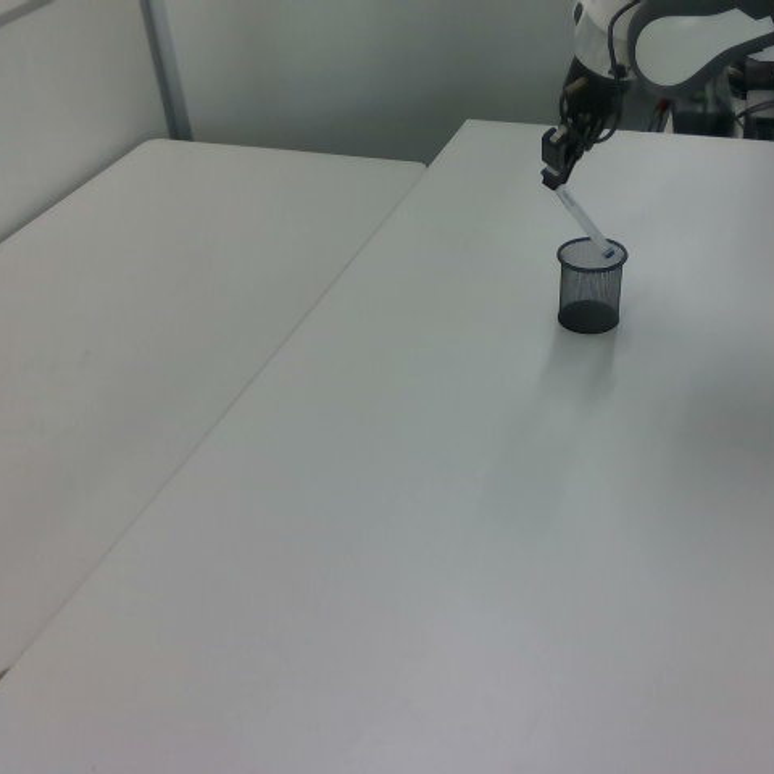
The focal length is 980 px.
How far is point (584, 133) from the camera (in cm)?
119.5
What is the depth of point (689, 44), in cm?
95.4
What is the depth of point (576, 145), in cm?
121.0
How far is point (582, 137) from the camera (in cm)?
119.9
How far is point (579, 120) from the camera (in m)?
1.173
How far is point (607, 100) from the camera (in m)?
1.148
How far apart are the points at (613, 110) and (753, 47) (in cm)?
24.4
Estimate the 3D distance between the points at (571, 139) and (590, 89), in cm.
7.5
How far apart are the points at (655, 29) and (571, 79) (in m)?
0.197
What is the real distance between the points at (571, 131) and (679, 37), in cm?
23.8
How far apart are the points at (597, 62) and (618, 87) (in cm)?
4.5
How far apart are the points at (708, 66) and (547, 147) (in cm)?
26.4
